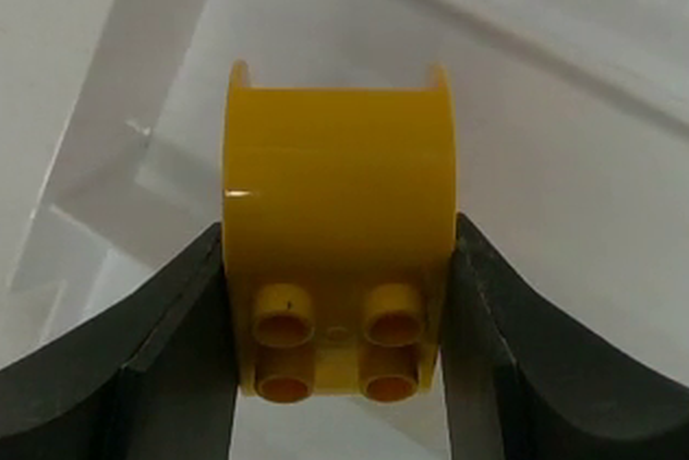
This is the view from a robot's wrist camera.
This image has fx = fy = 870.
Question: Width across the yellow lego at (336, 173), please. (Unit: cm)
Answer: 3.1 centimetres, roughly.

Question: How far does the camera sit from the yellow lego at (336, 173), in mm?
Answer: Its depth is about 116 millimetres.

